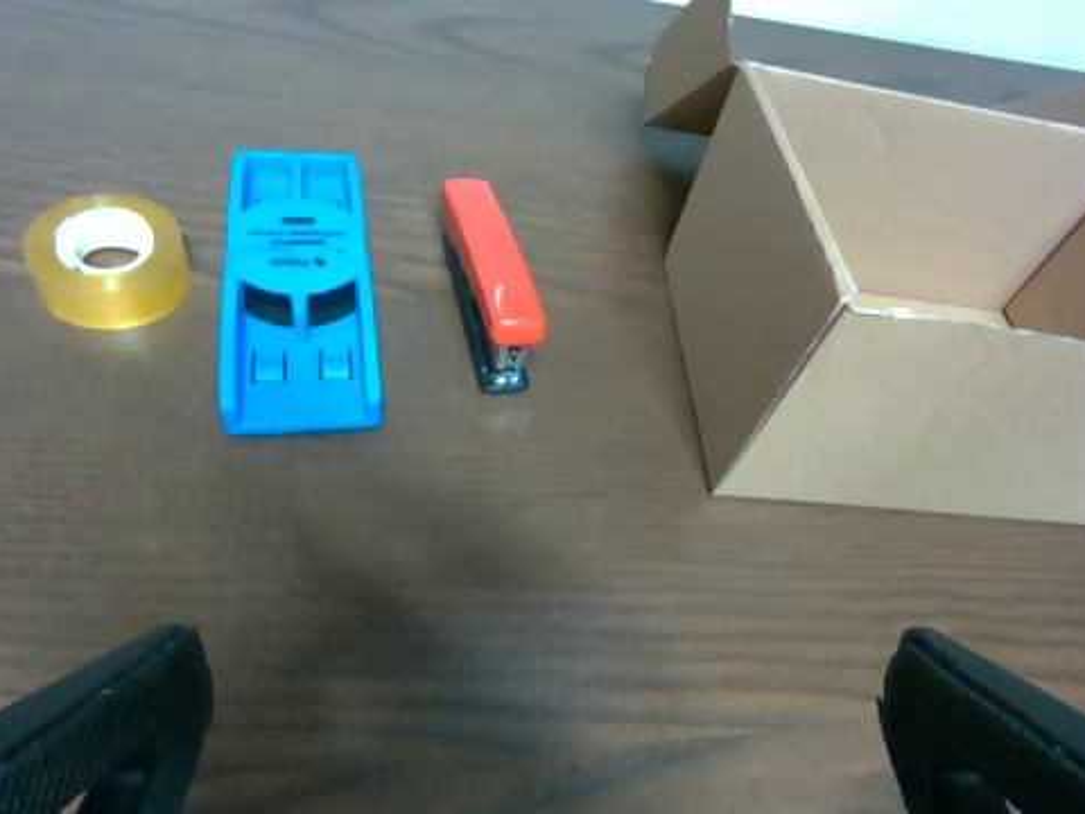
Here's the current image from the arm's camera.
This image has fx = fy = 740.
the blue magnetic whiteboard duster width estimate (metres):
0.051
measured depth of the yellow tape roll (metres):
0.257
